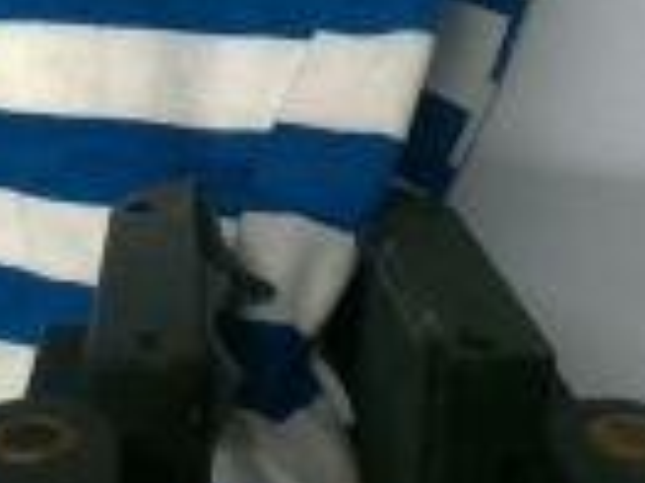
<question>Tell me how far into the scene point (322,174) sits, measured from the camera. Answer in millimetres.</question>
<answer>84 millimetres</answer>
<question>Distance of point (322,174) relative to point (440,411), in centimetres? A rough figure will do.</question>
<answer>2 centimetres</answer>
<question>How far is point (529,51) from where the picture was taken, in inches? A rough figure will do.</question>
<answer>4 inches</answer>
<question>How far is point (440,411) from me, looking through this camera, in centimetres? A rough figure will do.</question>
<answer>7 centimetres</answer>
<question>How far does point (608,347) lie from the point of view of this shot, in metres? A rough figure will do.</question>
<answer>0.11 metres</answer>
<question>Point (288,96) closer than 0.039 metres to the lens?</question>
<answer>no</answer>
